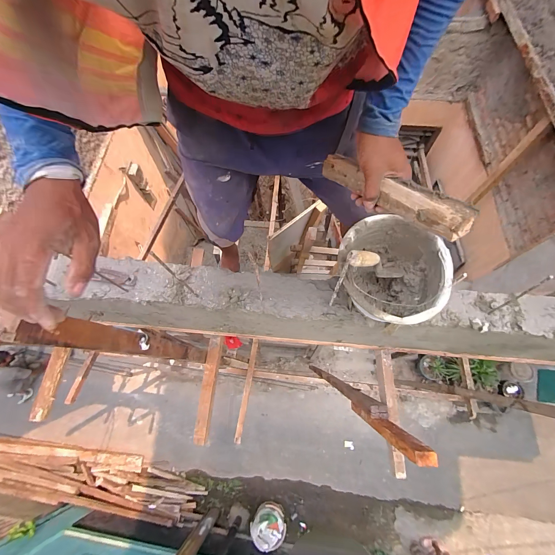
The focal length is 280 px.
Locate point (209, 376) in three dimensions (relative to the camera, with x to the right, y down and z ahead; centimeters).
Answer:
(-25.3, 36.7, 102.2)

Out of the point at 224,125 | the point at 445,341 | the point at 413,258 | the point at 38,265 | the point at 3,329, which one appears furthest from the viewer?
the point at 445,341

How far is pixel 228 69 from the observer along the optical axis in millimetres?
268

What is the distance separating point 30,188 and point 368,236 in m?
0.641

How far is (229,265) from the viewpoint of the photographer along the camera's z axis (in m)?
1.144

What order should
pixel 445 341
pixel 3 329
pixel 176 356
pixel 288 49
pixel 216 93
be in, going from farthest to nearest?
pixel 445 341 > pixel 176 356 > pixel 3 329 > pixel 216 93 > pixel 288 49

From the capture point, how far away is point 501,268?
5.856ft

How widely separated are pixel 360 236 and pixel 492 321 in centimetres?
40.9

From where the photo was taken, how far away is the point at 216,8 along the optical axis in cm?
20.9

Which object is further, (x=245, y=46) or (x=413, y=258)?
(x=413, y=258)

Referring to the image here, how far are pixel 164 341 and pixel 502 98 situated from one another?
2.698m

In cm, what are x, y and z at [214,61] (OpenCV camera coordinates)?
(-5.8, -20.0, 25.6)

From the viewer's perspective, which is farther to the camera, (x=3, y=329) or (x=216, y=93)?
(x=3, y=329)

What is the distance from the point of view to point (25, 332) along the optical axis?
0.357 meters

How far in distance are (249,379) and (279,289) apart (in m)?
1.535

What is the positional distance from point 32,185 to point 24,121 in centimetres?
6.6

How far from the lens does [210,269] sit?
0.790 metres

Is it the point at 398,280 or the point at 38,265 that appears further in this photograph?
the point at 398,280

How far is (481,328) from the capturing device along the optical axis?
70.7 cm

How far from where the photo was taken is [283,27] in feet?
0.706

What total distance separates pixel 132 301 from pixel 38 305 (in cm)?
54.5

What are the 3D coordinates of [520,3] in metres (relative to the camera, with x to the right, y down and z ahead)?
(1.443, -1.622, 1.637)

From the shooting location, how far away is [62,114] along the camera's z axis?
314 millimetres
